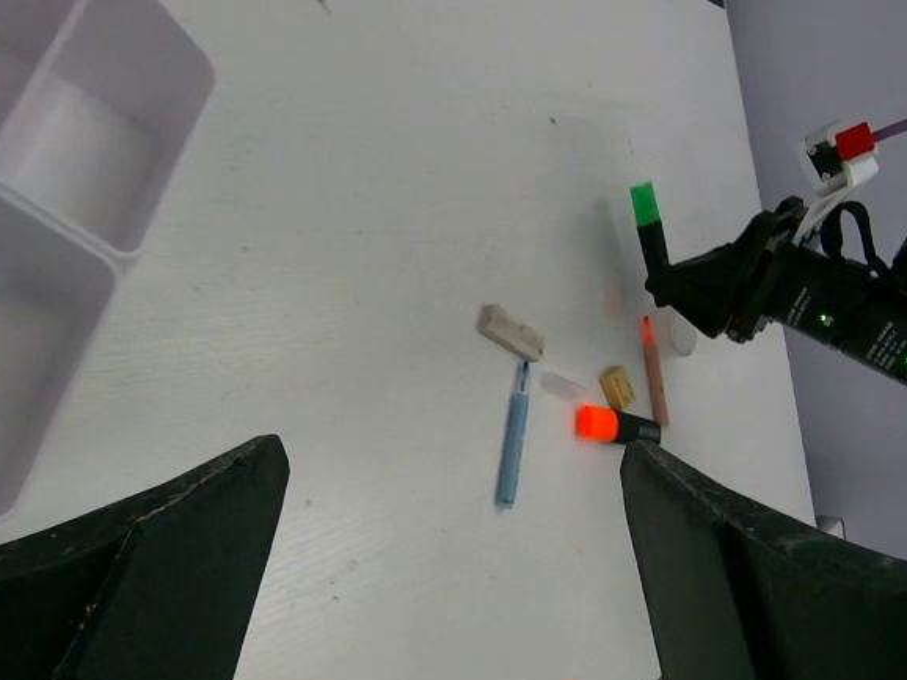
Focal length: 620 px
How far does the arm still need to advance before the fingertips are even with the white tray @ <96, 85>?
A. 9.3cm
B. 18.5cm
B

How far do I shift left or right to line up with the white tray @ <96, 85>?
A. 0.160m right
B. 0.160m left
B

